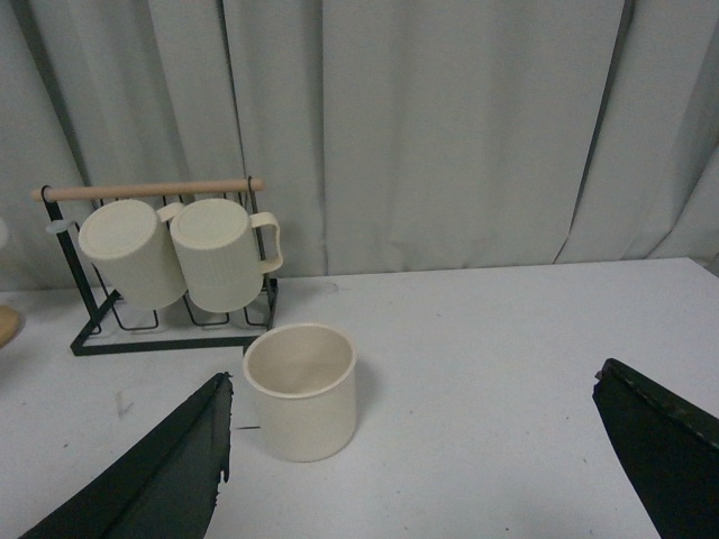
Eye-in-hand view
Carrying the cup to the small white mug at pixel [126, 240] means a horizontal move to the left in the frame.
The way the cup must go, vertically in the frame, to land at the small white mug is up.
